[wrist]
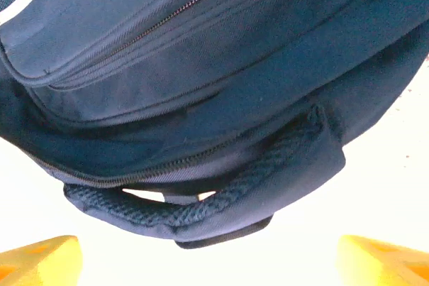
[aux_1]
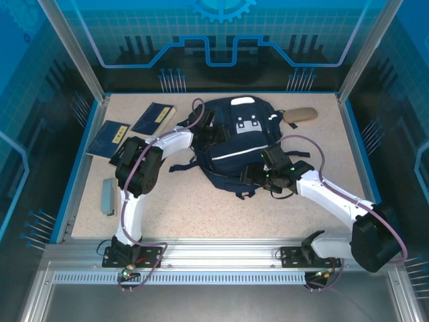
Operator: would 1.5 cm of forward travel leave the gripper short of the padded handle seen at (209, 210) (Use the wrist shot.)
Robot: Yep
